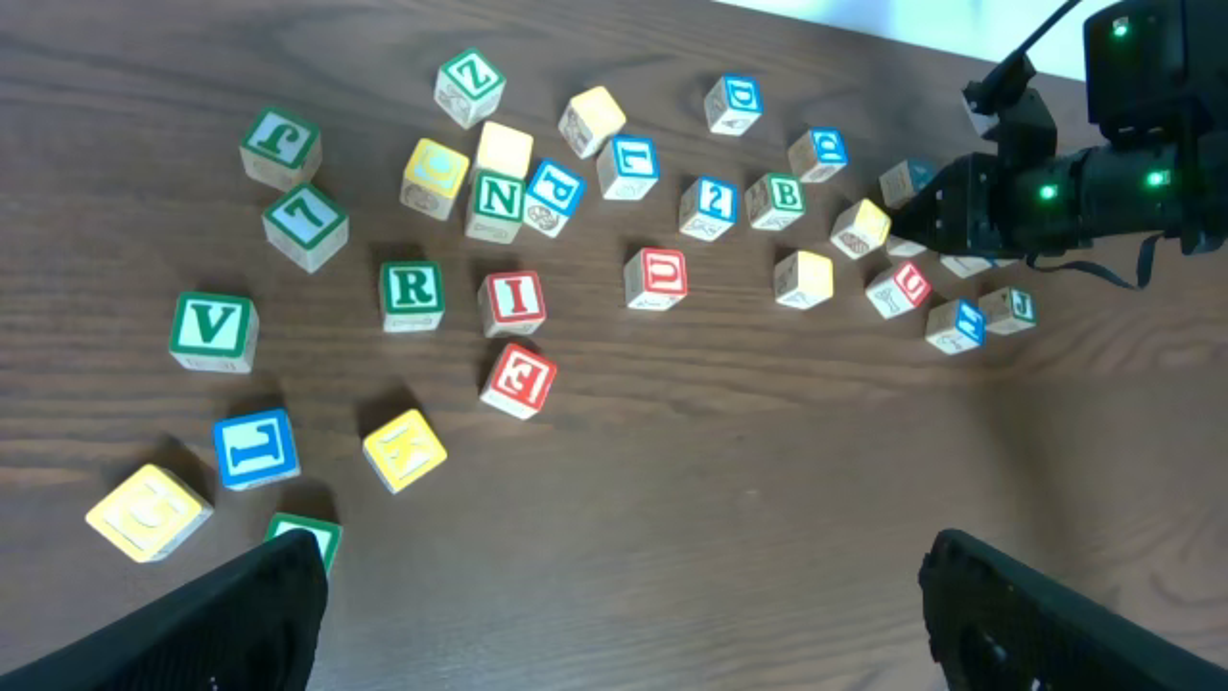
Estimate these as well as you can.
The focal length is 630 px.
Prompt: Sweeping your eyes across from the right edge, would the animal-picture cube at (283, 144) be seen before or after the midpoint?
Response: After.

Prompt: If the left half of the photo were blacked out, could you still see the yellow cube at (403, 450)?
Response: No.

